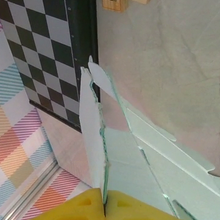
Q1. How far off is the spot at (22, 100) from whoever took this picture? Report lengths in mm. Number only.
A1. 646

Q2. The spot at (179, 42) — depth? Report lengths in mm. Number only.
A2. 290

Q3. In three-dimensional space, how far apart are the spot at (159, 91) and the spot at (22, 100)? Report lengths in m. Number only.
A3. 0.425

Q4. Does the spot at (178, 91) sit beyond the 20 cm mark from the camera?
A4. yes

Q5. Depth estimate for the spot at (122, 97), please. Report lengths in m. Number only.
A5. 0.407

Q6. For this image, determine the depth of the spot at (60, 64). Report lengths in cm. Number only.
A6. 38.9

